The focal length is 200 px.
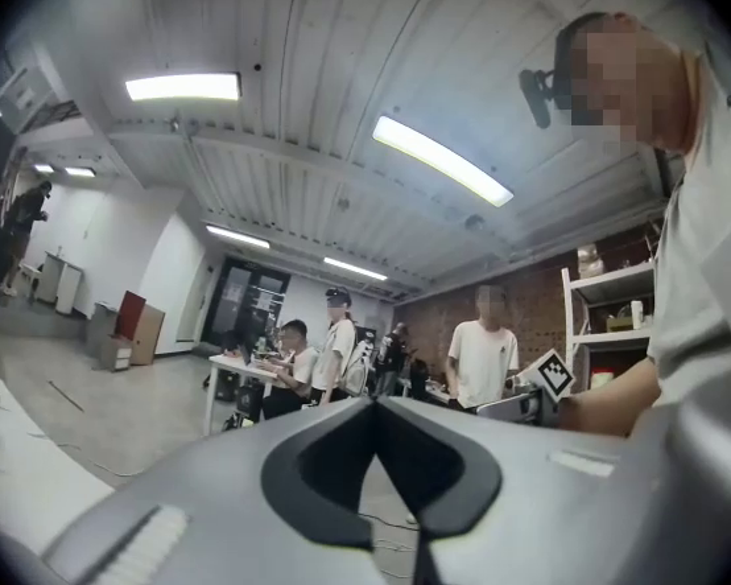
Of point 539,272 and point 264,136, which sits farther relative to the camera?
point 539,272

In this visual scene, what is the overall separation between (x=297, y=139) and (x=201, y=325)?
432.8 cm

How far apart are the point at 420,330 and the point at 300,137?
3911mm

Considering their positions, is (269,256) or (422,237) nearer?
(422,237)

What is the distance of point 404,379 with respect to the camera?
3004 millimetres

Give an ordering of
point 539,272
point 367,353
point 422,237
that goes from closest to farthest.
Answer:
point 367,353 < point 539,272 < point 422,237

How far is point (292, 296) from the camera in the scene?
170.74 inches

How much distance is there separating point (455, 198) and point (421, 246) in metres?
1.148

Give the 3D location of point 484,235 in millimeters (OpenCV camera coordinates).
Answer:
(1540, -747, 2304)

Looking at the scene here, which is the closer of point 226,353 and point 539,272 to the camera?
point 226,353

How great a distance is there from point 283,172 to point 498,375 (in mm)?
2882

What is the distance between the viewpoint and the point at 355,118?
1.377 meters

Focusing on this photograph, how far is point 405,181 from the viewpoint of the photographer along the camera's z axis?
77.31 inches

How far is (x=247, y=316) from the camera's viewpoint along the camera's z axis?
4.094 metres

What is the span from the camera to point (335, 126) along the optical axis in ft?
4.838

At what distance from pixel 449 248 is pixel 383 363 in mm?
2124

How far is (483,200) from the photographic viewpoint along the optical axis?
189.1 centimetres

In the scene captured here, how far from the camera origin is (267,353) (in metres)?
2.419

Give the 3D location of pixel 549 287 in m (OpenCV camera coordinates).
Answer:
(2.166, -0.083, 1.840)

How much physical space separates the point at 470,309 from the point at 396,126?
9.367 ft

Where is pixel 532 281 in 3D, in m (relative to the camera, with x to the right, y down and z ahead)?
(2.124, -0.153, 2.090)

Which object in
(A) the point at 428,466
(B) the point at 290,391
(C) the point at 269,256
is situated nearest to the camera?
(A) the point at 428,466

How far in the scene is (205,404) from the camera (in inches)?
69.82
